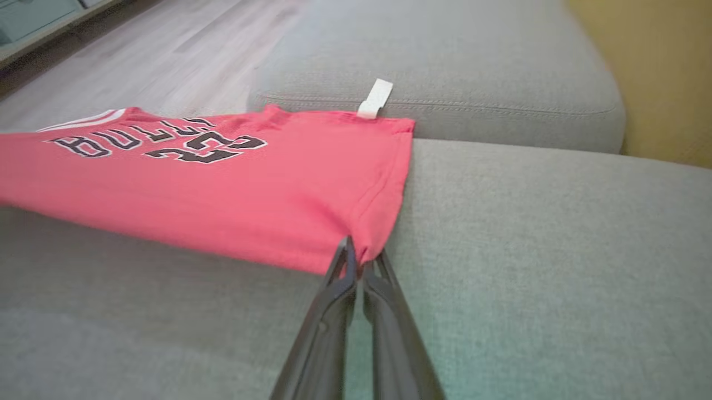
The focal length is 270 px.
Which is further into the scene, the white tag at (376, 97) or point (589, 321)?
The white tag at (376, 97)

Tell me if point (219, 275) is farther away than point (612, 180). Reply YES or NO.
NO

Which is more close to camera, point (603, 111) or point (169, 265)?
Point (169, 265)

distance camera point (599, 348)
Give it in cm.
13.6 cm

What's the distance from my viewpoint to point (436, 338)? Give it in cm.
14.4 cm

